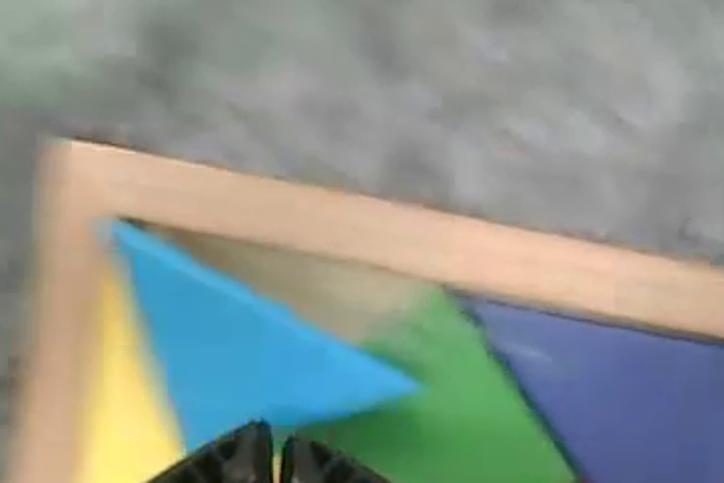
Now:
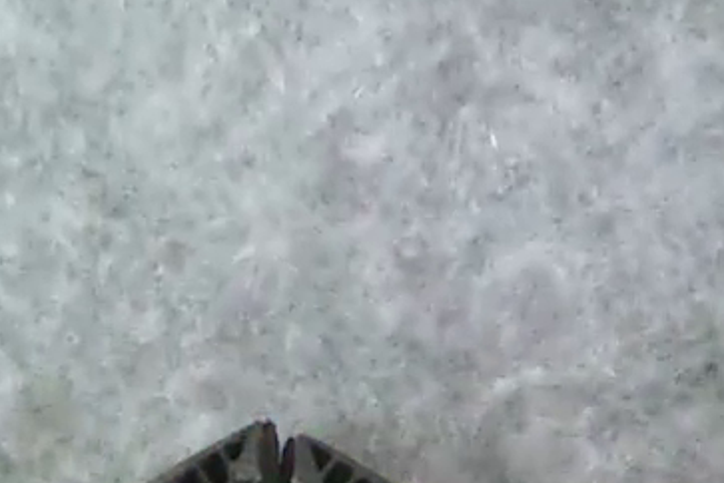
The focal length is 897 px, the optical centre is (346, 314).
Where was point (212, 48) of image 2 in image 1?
out of view
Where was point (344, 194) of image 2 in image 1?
out of view
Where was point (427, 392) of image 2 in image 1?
out of view
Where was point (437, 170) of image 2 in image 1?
out of view
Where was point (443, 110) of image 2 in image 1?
out of view
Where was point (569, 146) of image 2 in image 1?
out of view
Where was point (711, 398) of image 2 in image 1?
out of view
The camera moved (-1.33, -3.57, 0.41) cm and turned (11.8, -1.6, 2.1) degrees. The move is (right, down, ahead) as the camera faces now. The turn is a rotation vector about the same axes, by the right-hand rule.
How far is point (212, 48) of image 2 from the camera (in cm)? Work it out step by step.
Same point in image 1: out of view, so can't triangulate
Depth ≈ 14.4 cm
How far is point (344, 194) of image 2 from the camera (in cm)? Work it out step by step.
Same point in image 1: out of view, so can't triangulate
Depth ≈ 14.4 cm
